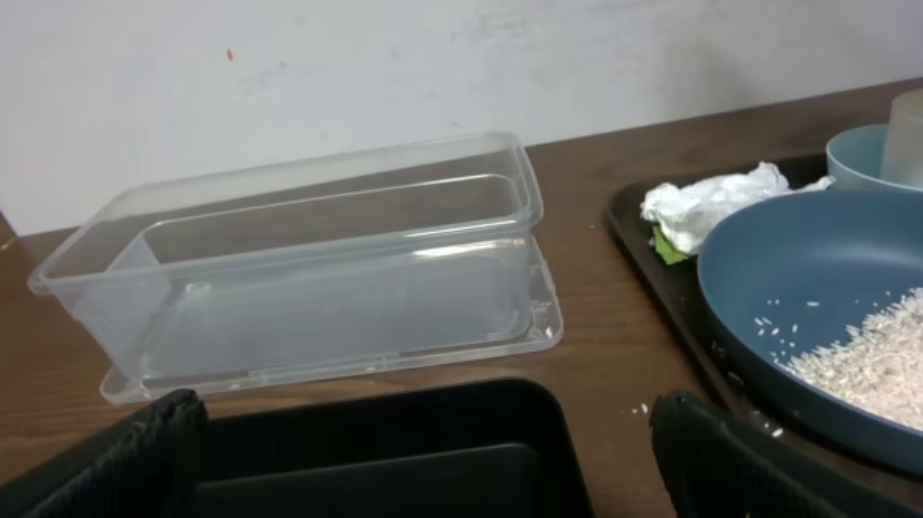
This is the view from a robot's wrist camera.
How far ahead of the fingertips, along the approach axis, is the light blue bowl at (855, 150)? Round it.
About 30 centimeters.
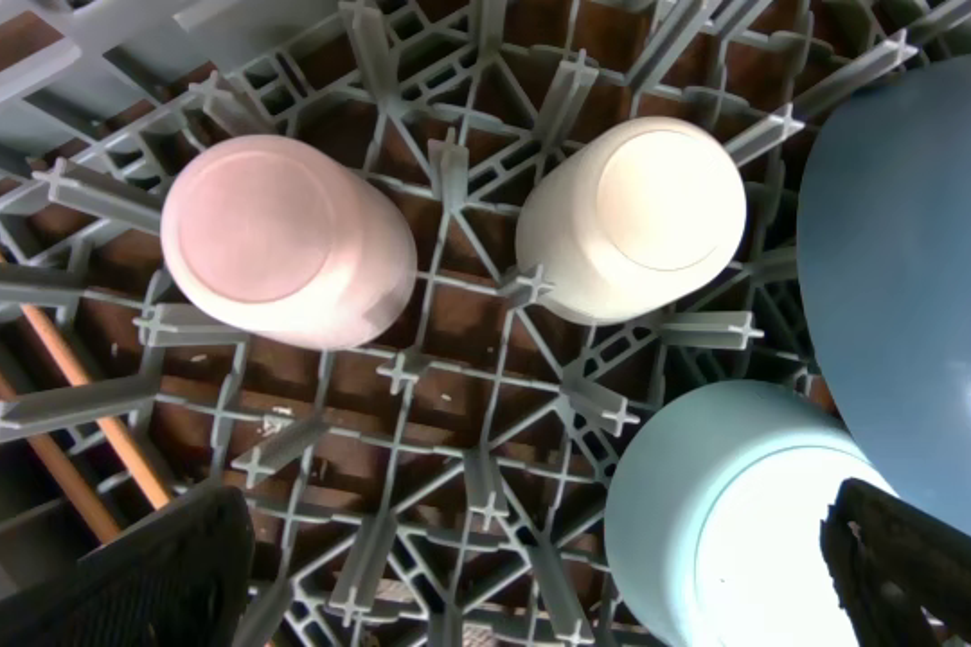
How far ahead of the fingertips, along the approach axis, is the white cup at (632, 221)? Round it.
About 10 centimeters.
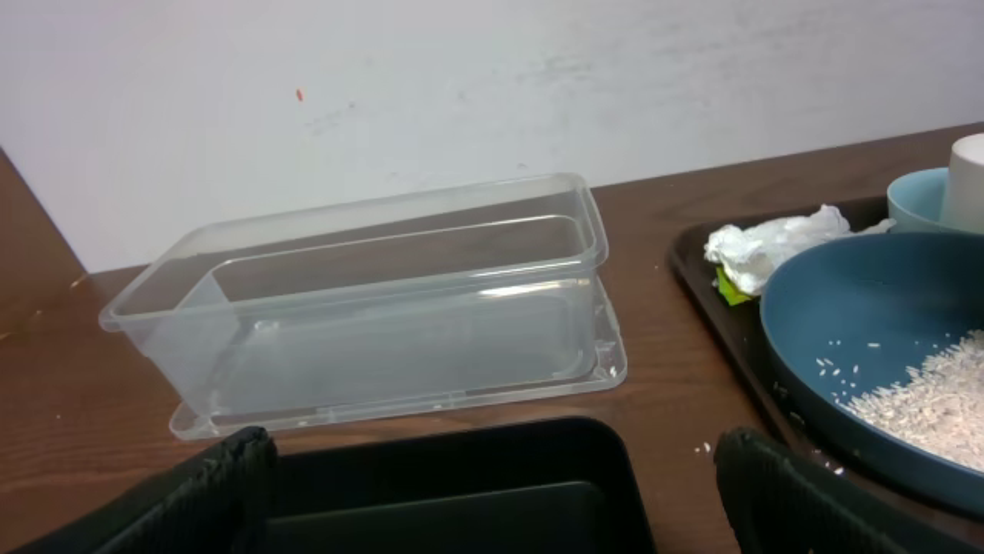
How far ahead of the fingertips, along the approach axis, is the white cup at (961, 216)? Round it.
About 25 centimeters.
